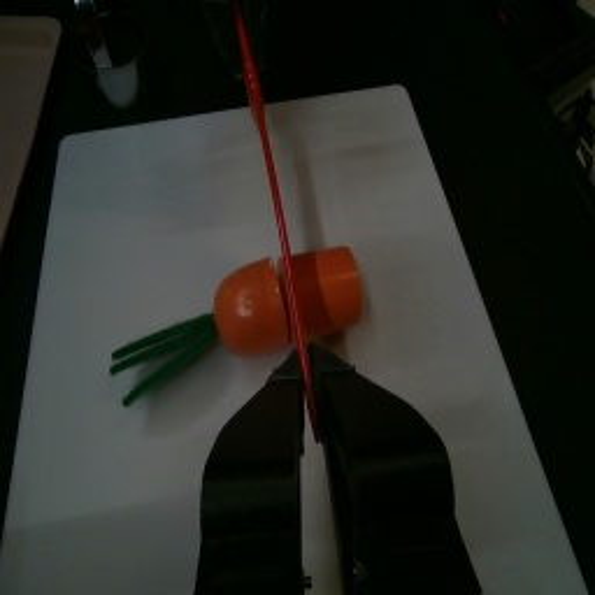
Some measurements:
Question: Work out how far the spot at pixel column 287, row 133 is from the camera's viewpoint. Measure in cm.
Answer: roughly 26.3 centimeters

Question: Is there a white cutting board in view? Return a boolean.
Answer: true

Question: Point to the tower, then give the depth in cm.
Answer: not visible

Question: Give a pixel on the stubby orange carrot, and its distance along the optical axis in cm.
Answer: column 252, row 310, 17.2 centimeters

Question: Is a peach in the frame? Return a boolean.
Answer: false

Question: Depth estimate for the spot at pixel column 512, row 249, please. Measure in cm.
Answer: roughly 23.1 centimeters

